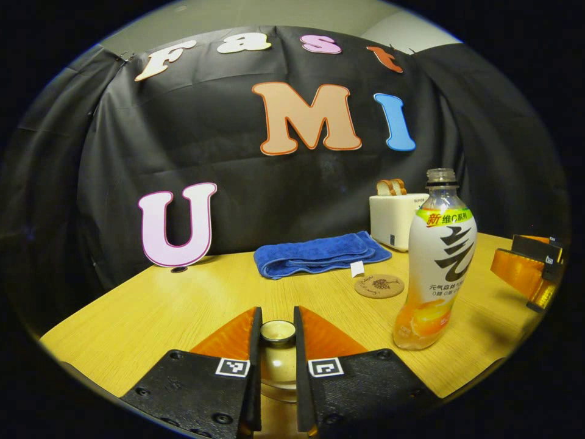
depth from camera for the point at (x=362, y=141)
a: 622 millimetres
b: 1326 millimetres
a
Camera-wise, the point at (x=166, y=147) or the point at (x=373, y=269), which is closer?
a: the point at (x=166, y=147)
b: the point at (x=373, y=269)
b
Kindly provide the distance between the point at (x=375, y=219) and the point at (x=166, y=147).
a: 1681 millimetres
b: 780 millimetres
c: 3620 millimetres
d: 362 millimetres
b
Identify the one closer to the camera: the point at (x=195, y=209) or the point at (x=215, y=311).
a: the point at (x=215, y=311)
b: the point at (x=195, y=209)
a
